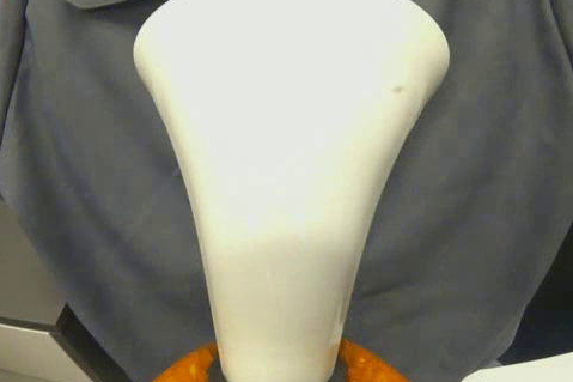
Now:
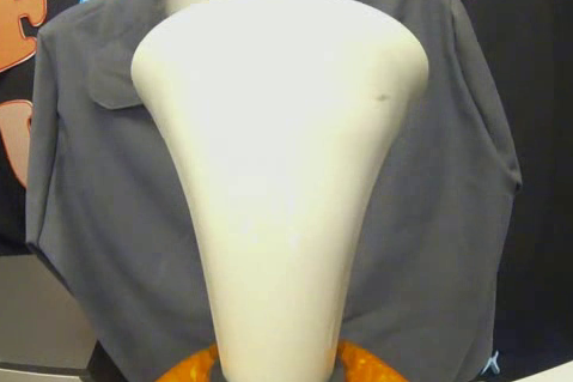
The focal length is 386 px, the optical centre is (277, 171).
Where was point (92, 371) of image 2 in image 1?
[62, 328]
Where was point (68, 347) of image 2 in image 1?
[37, 301]
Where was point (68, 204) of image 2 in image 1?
[30, 128]
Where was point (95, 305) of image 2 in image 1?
[58, 255]
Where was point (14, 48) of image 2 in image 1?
out of view
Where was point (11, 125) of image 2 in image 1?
hidden
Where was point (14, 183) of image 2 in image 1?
hidden
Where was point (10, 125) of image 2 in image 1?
hidden
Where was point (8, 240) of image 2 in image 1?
hidden
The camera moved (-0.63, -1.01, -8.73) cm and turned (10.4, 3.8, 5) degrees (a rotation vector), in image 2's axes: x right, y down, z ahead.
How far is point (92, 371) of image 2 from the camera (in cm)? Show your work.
In image 1: (62, 328)
Lens distortion: too large to triangulate
Estimated depth ≈ 35.0 cm
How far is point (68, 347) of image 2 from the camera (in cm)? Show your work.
In image 1: (37, 301)
Lens distortion: too large to triangulate
Estimated depth ≈ 37.9 cm
